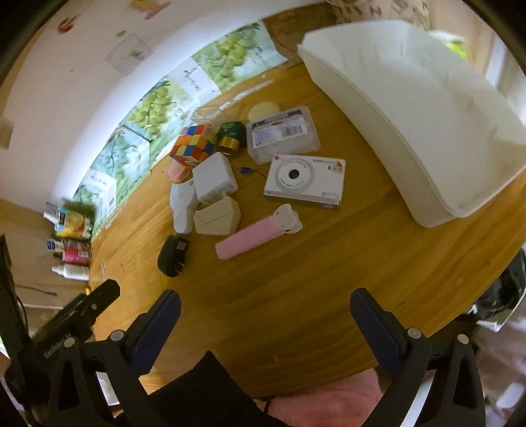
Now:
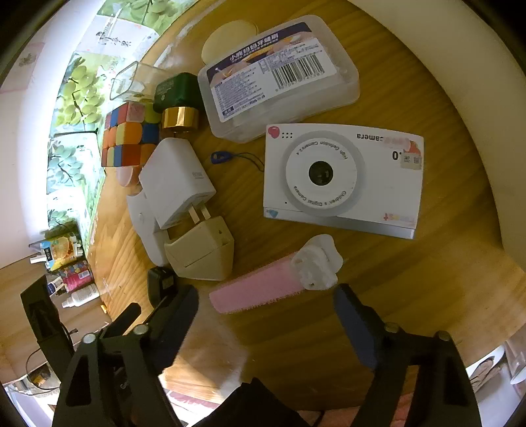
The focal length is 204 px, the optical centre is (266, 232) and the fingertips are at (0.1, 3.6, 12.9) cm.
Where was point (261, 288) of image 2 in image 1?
[253, 234]
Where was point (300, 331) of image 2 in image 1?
[272, 284]
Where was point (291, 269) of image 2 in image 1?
[272, 218]
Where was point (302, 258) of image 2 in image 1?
[279, 210]
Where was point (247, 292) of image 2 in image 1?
[243, 239]
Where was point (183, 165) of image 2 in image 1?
[226, 166]
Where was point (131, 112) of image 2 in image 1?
[204, 131]
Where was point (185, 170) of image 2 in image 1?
[227, 169]
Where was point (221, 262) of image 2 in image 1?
[231, 223]
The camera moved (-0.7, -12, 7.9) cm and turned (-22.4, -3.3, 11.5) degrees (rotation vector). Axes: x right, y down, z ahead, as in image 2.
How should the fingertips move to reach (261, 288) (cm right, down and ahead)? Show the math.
In image 1: (253, 234)
Lens distortion: small
Without the rotation = (253, 234) rotated by (22.4, 3.3, -11.5) degrees = (257, 153)
Disparity in y = 153 − 288 = -135 px
Pixels from centre = 153 − 232 = -79 px
Depth = (focal length × move down − pixels from centre × move ahead) ÷ disparity = (204 × (-12) − (-79) × 7.9) ÷ (-135) = (-2448 − (-624.1)) ÷ (-135) = -1823.9 ÷ (-135) = 13.5 cm
Right of the camera = (x − centre x) × depth ÷ focal length = (261 − 266) × 13.5 ÷ 204 = -0.3 cm
Down from the camera = (y − centre y) × depth ÷ focal length = (288 − 232) × 13.5 ÷ 204 = 3.7 cm
Offset = (right, down, depth) − fingertips = (-0.3, 3.7, 13.5) − (0.1, 3.6, 12.9) = (-0.4, 0.1, 0.6) cm
Is that point where the fingertips would close? maybe
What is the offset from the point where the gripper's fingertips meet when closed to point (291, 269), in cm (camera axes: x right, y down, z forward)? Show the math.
In image 1: (272, 218)
Lens distortion: small
Without the rotation = (272, 218) rotated by (22.4, 3.3, -11.5) degrees = (273, 129)
Disparity in y = 129 − 269 = -140 px
Pixels from centre = 129 − 232 = -103 px
Depth = (focal length × move down − pixels from centre × move ahead) ÷ disparity = (204 × (-12) − (-103) × 7.9) ÷ (-140) = (-2448 − (-813.7)) ÷ (-140) = -1634.3 ÷ (-140) = 11.7 cm
Right of the camera = (x − centre x) × depth ÷ focal length = (291 − 266) × 11.7 ÷ 204 = 1.4 cm
Down from the camera = (y − centre y) × depth ÷ focal length = (269 − 232) × 11.7 ÷ 204 = 2.1 cm
Offset = (right, down, depth) − fingertips = (1.4, 2.1, 11.7) − (0.1, 3.6, 12.9) = (1.3, -1.5, -1.2) cm
Is that point where the fingertips would close? maybe
